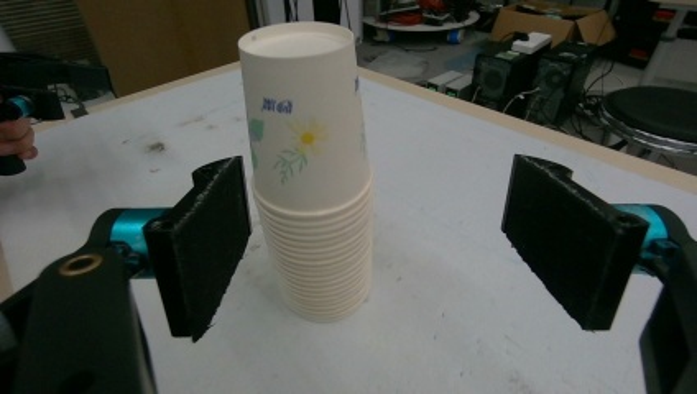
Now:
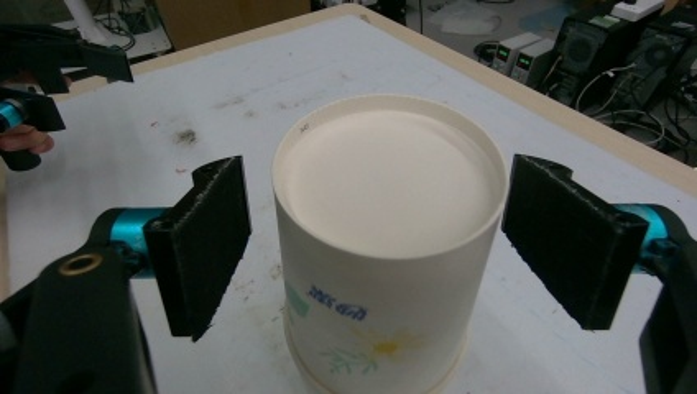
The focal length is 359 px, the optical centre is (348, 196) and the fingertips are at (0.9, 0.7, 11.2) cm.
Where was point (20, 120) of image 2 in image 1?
[28, 112]
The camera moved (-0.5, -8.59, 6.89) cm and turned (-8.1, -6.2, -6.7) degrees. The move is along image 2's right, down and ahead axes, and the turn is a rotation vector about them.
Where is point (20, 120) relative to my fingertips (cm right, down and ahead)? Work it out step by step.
Match in image 1: (28, 112)
Lens distortion: small
With the camera's turn undone = (28, 112) rotated by (8.1, 6.2, 6.7) degrees = (92, 32)
Parallax in y = 32 - 120 = -88 px
Pixels from centre = 32 - 196 = -164 px
Depth = (focal length * move down - pixels from centre * move ahead) / parallax = (359 * (-8.59) - (-164) * 6.89) / (-88) = (-3083.81 - (-1129.96)) / (-88) = -1953.85 / (-88) = 22.2 cm
Right of the camera: about -20.5 cm
Down from the camera: about -4.7 cm
Offset = (right, down, depth) - fingertips = (-20.5, -4.7, 22.2) - (0.9, 0.7, 11.2) = (-21.4, -5.4, 11.0) cm
Between the fingers? no
